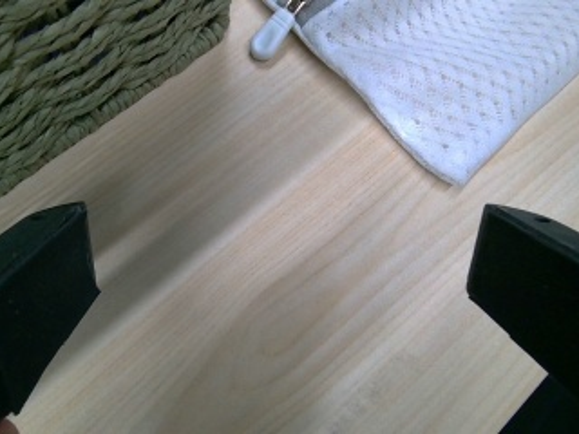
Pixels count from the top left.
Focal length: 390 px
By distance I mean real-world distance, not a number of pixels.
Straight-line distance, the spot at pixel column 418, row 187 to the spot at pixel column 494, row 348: 6.4 cm.
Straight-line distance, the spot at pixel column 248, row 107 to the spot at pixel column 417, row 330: 10.2 cm.
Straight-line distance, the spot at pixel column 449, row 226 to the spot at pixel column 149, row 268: 11.1 cm.
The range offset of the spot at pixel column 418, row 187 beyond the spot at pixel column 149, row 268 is 2.6 cm.
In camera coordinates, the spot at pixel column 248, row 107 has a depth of 14.8 cm.
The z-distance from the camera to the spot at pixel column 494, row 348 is 14.8 cm.
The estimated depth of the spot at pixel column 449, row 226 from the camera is 15.4 cm.
